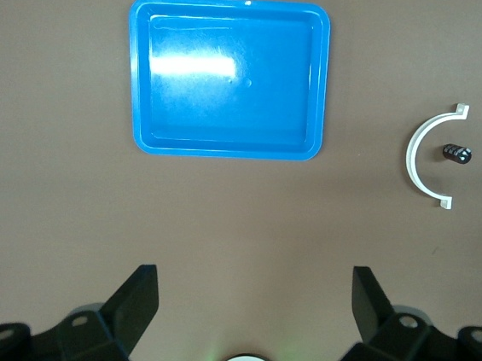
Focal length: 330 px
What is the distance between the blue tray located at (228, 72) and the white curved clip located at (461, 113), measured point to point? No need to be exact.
They're about 43 cm apart.

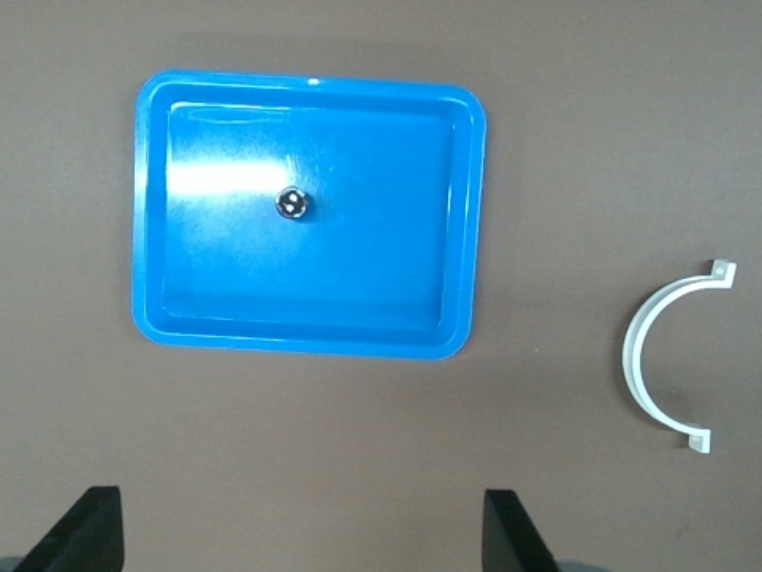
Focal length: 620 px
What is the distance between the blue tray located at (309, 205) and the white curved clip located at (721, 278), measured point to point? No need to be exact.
They're about 42 cm apart.

